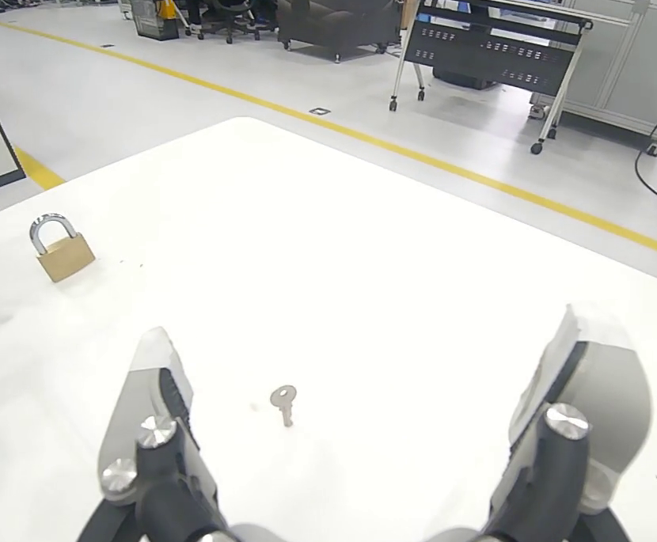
<question>Camera distance of the key seen at column 283, row 403? I need it in m.</question>
<answer>0.27</answer>
<question>Camera distance of the surface at column 624, row 92? I need it in m.</question>
<answer>2.39</answer>
<question>Camera distance of the surface at column 55, row 70? I need it in m.</question>
<answer>3.42</answer>
<question>Camera distance of the surface at column 138, row 325? I need it in m.</question>
<answer>0.33</answer>
<question>Camera distance of the surface at column 588, row 73? I need it in m.</question>
<answer>2.48</answer>
